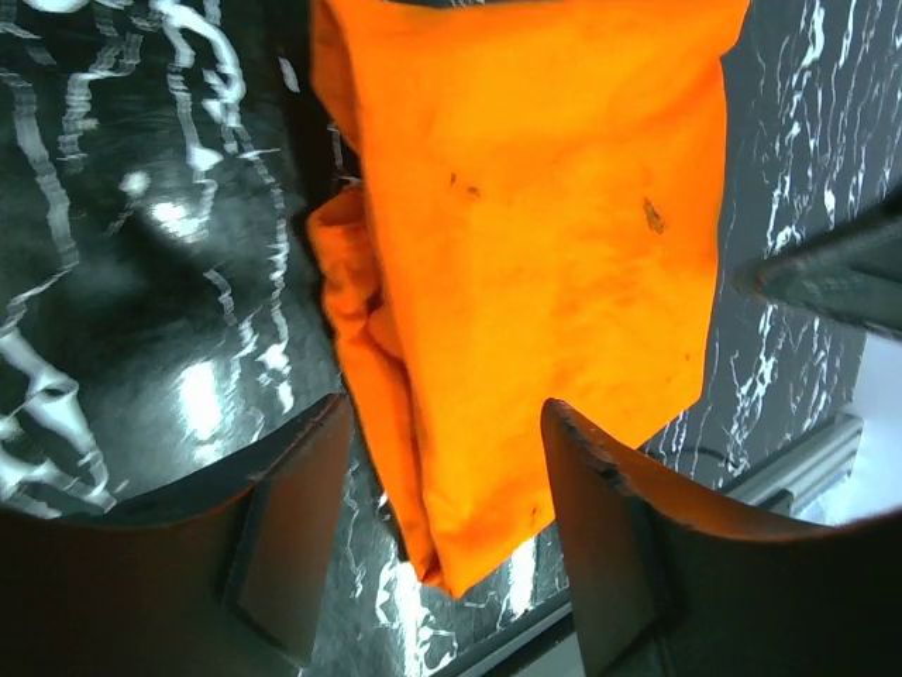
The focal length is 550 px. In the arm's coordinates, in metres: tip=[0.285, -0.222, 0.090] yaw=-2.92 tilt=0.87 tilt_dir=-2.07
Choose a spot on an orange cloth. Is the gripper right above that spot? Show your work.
Orange cloth: at (517, 257)
Spot straight below the gripper: (321, 351)
Error right in the picture ≈ 0.068 m
Error up in the picture ≈ 0.035 m
Picture right, in the arm's axes = (cos(yaw), sin(yaw)) = (cos(-2.92), sin(-2.92)) = (-0.976, -0.220)
Picture up, in the arm's axes = (-sin(yaw), cos(yaw)) = (0.220, -0.976)
Move = error right × picture right + error up × picture up = 0.068 × (-0.976, -0.220) + 0.035 × (0.220, -0.976) = (-0.059, -0.049) m
Target = tip + move = (0.285, -0.222) + (-0.059, -0.049) = (0.226, -0.271) m
Distance to move = √((-0.059)² + (-0.049)²) = 0.077 m
Lined up (within 0.02 m)? 0.077 ≥ 0.02, so no
